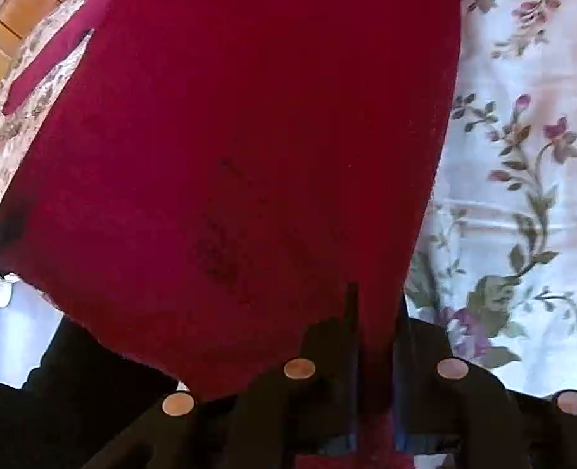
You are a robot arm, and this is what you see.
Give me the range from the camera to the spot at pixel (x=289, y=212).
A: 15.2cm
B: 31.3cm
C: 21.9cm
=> A
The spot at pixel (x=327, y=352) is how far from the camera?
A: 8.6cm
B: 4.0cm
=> A
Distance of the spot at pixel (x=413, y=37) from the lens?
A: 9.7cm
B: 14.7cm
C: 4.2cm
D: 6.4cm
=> B
